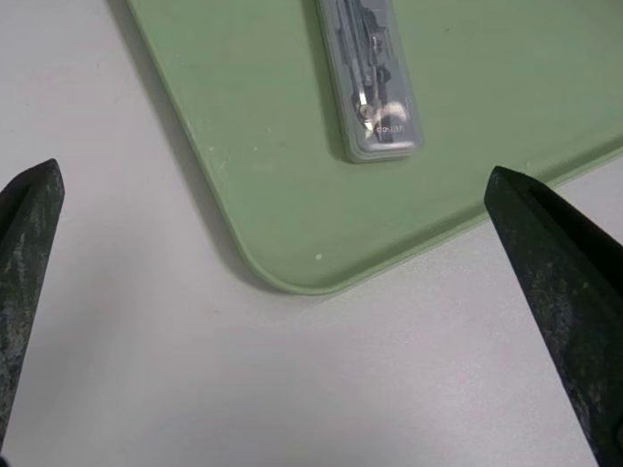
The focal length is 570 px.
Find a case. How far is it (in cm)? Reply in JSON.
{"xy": [366, 42], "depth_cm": 27.3}
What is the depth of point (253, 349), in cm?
24.3
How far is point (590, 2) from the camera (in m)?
0.32
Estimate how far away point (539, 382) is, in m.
0.26
